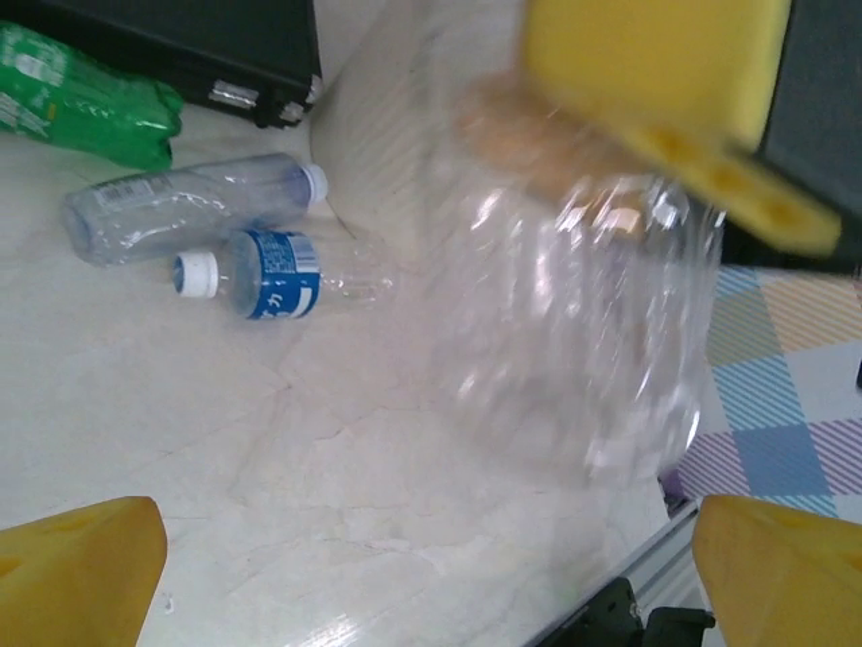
With respect to the green bottle located at (63, 100), the fingertips show up on the right side of the frame.
In image coordinates, the gripper lies on the following side of the white-capped bottle located at (144, 216): right.
the on-screen vertical direction for getting the white-capped bottle located at (144, 216) to the green bottle located at (63, 100) is up
